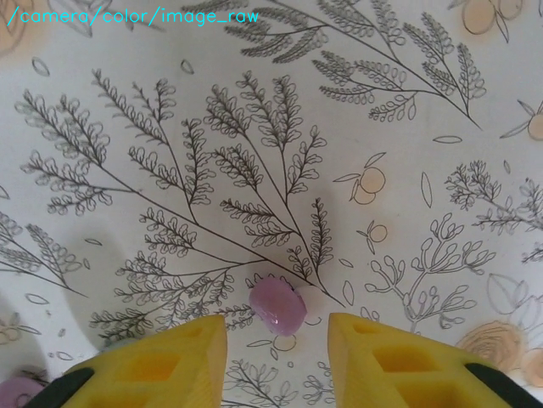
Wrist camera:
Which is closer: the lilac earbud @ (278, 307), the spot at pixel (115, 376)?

spot at pixel (115, 376)

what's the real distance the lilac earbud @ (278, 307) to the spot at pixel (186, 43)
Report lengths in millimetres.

88

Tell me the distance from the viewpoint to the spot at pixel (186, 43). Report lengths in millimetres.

91

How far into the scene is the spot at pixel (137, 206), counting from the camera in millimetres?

102

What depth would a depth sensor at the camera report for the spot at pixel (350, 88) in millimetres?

103

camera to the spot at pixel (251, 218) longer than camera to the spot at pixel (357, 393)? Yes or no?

yes

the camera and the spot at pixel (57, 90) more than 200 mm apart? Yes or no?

no

